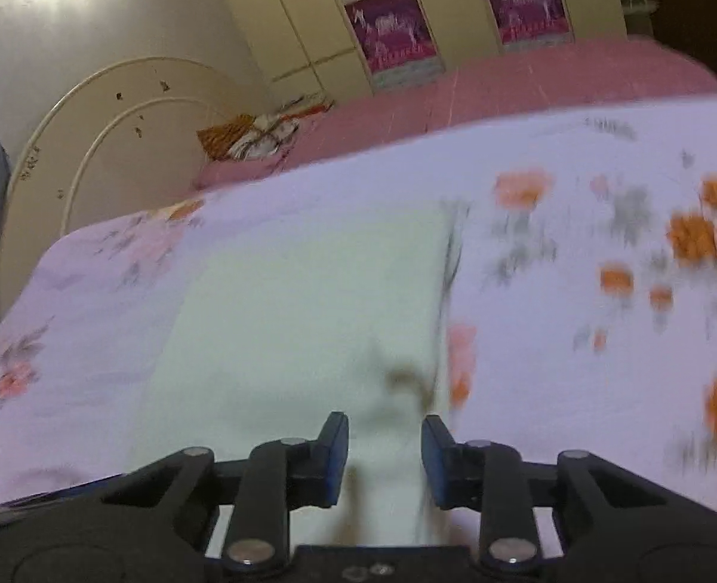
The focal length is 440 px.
Question: Judging from the image, how far is the spot at pixel 705,60 from the spot at pixel 248,55 in millimetres?
Answer: 2995 millimeters

Question: For this image, determine the depth of the spot at pixel 248,55. Measure in millimetres.
Answer: 2298 millimeters

Question: I'm wondering how far the spot at pixel 507,535 is from the spot at pixel 525,217. Measure in millimetres.
Answer: 281 millimeters

Question: Find the distance between the spot at pixel 525,217 and the camera. Measure in millimetres.
Answer: 304 millimeters

Question: How much distance separates the camera from the spot at pixel 705,60 in millimetres?
Answer: 2034 millimeters

Question: If I drew a straight line from the spot at pixel 550,448 to the spot at pixel 494,180, how long would it be in millimetres?
Answer: 253 millimeters

